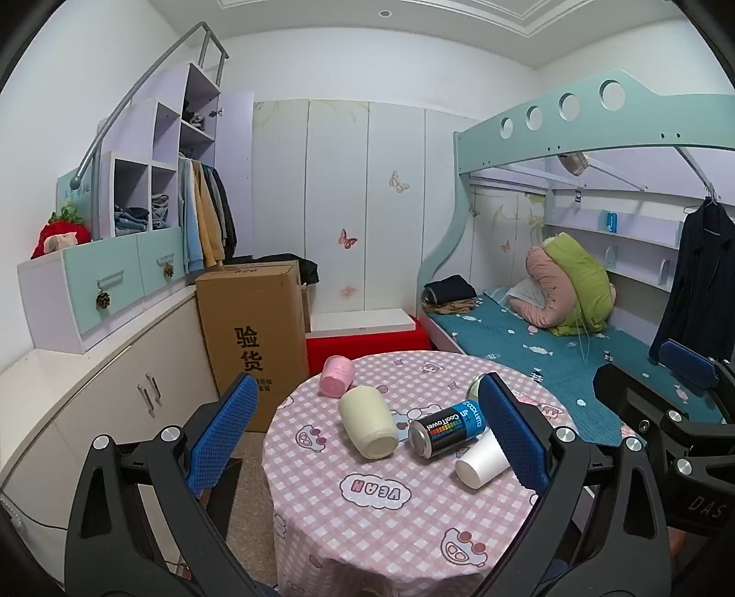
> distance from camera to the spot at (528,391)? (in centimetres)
51.1 cm
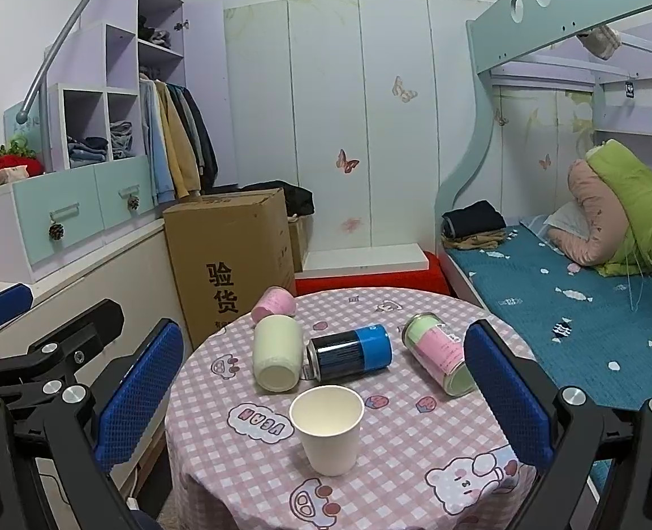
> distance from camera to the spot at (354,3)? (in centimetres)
151.9 cm
